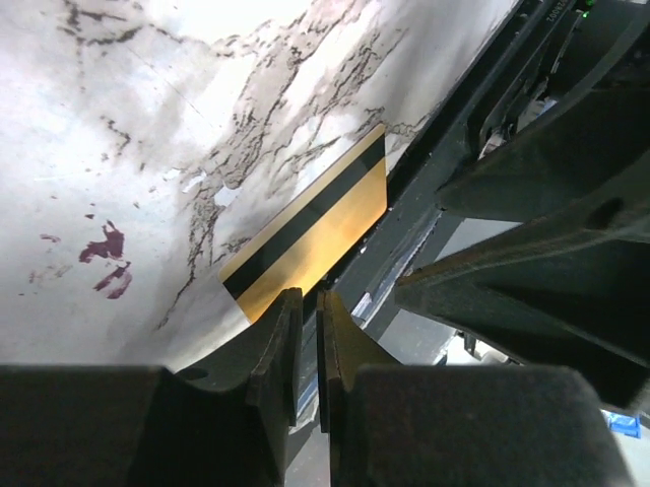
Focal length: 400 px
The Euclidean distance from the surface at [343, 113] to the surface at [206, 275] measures 6.9 cm.
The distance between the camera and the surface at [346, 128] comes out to 13.9 cm.
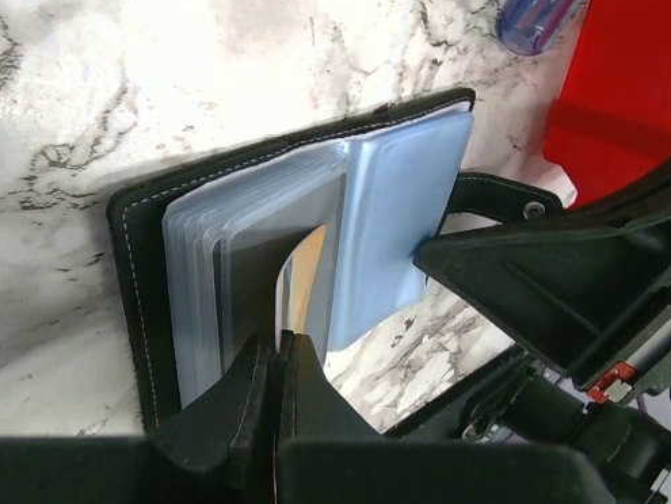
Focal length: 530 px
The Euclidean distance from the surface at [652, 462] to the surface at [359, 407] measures 29.0 cm.
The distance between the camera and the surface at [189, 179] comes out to 13.6 cm.
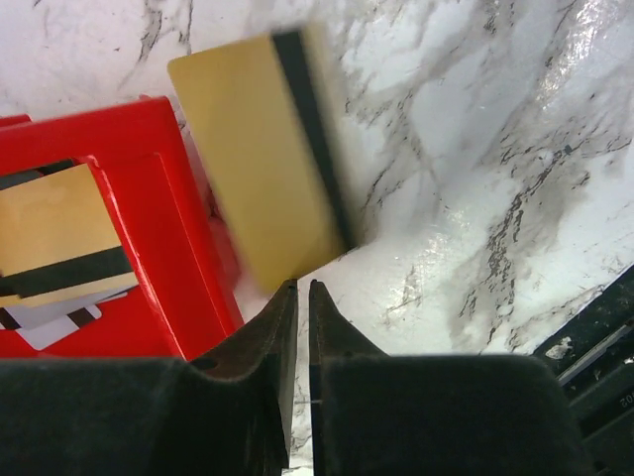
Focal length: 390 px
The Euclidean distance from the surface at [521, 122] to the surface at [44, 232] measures 19.2 cm.
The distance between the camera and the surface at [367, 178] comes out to 15.6 cm.
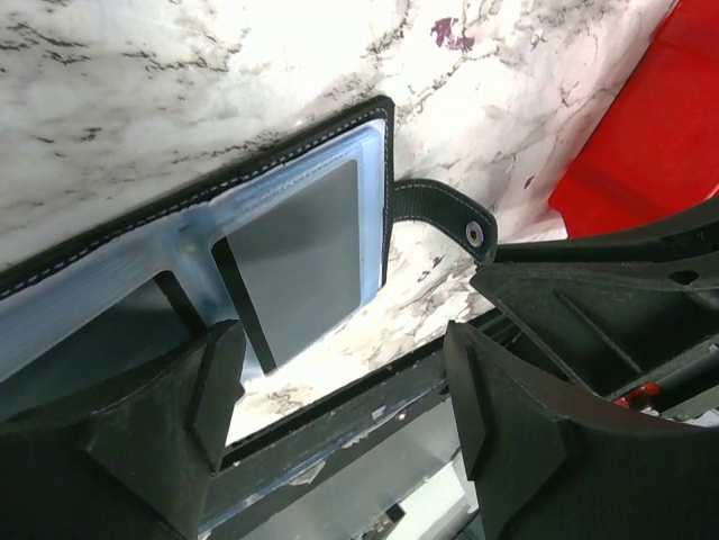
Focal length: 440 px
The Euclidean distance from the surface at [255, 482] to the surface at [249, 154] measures 24.5 cm.
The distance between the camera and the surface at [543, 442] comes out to 7.2 cm.
